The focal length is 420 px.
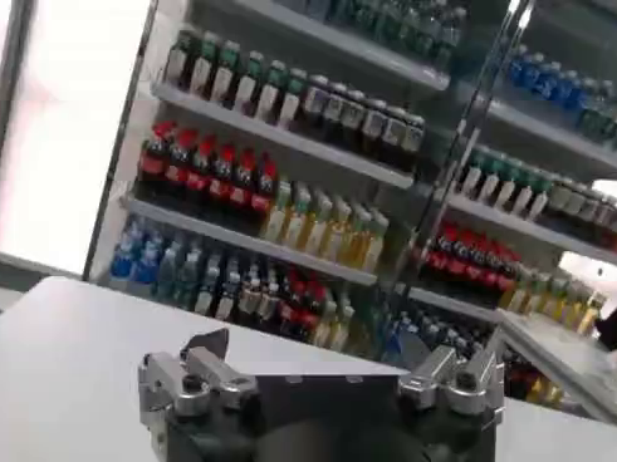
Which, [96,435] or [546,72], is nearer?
[96,435]

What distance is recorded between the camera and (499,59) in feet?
4.133

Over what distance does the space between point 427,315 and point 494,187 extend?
0.555 meters

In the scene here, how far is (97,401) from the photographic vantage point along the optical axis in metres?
0.393

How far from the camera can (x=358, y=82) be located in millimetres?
1592

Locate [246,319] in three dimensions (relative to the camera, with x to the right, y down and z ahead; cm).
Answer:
(-21.5, 30.6, 142.4)

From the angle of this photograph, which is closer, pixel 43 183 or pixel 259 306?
pixel 259 306

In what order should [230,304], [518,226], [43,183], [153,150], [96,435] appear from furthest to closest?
1. [43,183]
2. [518,226]
3. [230,304]
4. [153,150]
5. [96,435]

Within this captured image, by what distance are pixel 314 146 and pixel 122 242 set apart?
2.328 ft

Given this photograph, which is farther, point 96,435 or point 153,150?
point 153,150

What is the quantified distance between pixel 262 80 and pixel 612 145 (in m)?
1.348

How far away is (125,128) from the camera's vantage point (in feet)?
3.710

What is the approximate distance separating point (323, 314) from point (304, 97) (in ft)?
2.428

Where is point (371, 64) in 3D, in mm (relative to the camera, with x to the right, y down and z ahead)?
(207, -555, 1397)

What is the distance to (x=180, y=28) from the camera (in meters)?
1.233

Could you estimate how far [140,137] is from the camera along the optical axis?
1.251 m

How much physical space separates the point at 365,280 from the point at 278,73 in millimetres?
739

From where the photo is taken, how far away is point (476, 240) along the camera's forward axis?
1.613 meters

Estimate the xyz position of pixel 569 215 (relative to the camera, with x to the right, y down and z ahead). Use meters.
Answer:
(0.985, -0.059, 1.599)

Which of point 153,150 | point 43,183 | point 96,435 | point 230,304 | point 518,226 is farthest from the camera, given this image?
point 43,183

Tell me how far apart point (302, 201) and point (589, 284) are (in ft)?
4.534

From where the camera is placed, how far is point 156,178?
4.221ft

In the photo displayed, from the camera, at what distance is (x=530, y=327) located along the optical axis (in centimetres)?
130.2
